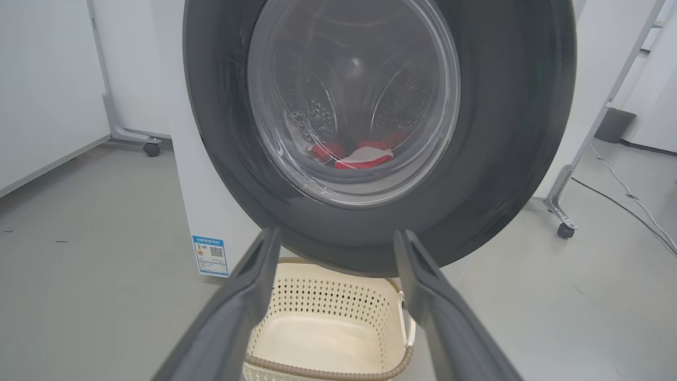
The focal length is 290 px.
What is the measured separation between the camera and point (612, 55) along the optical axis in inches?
34.87

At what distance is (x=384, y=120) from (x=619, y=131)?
11.147 feet

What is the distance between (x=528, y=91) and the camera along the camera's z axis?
25.1cm

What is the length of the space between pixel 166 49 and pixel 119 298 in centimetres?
51.4

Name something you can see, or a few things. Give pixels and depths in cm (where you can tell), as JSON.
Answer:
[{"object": "door", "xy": [512, 131], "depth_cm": 26.9}, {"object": "cable", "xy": [639, 217]}]

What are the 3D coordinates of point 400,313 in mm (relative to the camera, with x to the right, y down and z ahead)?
(110, 216, 491)

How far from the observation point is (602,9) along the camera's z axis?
2.719 feet

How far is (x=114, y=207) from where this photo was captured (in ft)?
2.845

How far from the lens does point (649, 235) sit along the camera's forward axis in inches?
46.75

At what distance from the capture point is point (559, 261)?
929mm

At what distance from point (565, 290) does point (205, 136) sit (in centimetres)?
101.1

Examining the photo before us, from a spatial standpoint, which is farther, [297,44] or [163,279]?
[163,279]

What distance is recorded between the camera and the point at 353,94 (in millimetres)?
492

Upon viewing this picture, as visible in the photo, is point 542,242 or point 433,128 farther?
point 542,242

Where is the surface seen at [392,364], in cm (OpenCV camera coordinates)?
(9.0, 29.2, 45.9)

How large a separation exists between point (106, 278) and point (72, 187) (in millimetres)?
503

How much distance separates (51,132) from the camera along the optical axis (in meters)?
0.895

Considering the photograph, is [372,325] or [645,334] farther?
[645,334]
